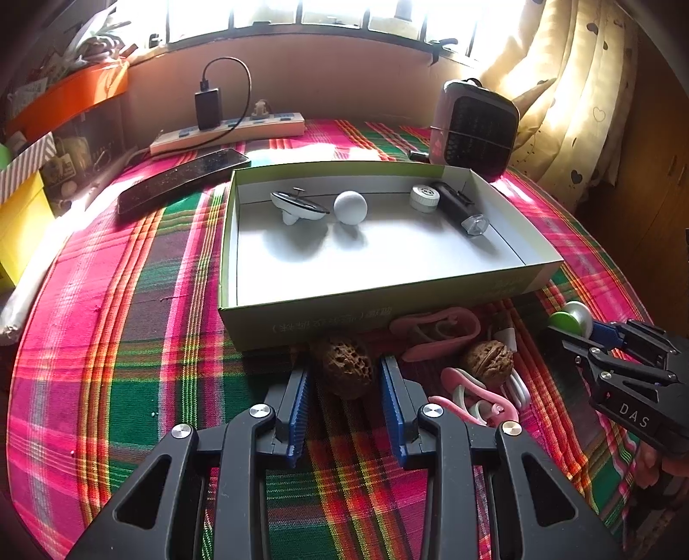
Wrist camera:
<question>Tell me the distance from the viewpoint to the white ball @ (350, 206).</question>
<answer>19.1 centimeters</answer>
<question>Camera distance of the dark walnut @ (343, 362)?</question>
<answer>10.7 centimeters</answer>
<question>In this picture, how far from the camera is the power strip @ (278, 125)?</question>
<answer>33.7 centimeters</answer>
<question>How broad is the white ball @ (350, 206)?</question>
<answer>2.5 centimeters</answer>
